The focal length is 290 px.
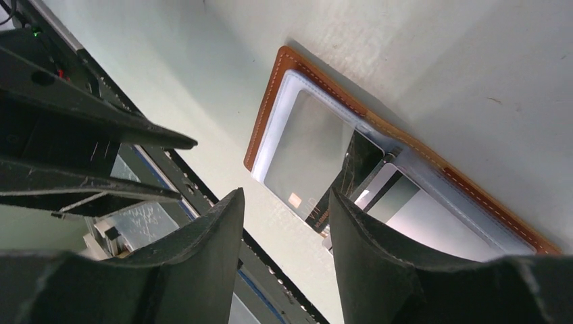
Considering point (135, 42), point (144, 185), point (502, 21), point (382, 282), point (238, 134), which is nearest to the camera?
point (382, 282)

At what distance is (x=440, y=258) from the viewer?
6.6 centimetres

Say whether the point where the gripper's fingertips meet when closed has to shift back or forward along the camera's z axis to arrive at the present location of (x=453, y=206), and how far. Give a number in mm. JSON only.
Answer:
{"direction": "back", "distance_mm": 28}

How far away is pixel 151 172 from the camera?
1.191 feet

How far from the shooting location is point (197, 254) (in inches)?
2.80

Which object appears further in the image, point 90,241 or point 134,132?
point 90,241

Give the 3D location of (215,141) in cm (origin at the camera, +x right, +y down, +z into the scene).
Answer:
(-6.1, -1.7, 24.5)

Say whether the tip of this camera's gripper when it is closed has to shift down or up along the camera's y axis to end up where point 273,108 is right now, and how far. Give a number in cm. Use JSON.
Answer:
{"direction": "up", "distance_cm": 4.8}

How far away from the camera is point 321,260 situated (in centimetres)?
22.8

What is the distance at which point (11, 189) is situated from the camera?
0.446 feet

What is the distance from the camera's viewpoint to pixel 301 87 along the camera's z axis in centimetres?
14.9

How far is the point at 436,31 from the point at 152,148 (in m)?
0.313

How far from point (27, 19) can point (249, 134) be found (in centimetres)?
38.0

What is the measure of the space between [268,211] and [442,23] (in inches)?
7.13

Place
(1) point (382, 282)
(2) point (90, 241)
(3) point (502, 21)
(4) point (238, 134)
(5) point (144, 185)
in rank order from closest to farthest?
(1) point (382, 282), (3) point (502, 21), (5) point (144, 185), (4) point (238, 134), (2) point (90, 241)

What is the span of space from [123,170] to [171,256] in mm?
427

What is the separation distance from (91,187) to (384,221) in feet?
0.491

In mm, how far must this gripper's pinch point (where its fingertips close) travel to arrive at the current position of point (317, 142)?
34

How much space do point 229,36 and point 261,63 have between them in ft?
0.094

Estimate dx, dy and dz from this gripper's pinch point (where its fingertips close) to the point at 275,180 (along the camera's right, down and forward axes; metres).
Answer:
(-0.008, -0.004, 0.047)

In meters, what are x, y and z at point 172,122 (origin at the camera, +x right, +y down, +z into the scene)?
(-0.111, -0.038, 0.278)

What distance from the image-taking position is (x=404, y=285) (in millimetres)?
52

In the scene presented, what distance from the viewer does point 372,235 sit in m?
0.087

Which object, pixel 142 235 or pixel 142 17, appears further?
pixel 142 235

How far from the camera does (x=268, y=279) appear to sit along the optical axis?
11.90 inches

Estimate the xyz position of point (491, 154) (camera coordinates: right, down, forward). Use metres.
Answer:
(0.082, -0.003, 0.117)

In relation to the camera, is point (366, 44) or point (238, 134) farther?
point (238, 134)
